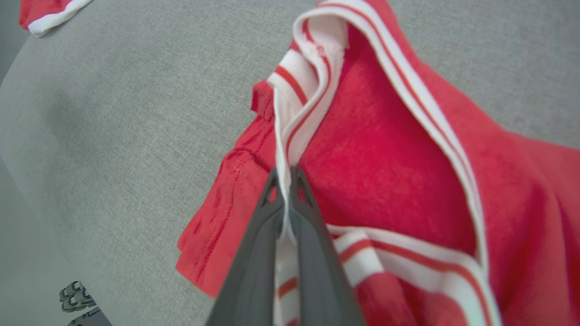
the point at (x=194, y=41) depth:
189 mm
the point at (x=118, y=256) depth:
172 mm
the point at (x=119, y=252) depth:
173 mm
the point at (x=95, y=245) depth:
182 mm
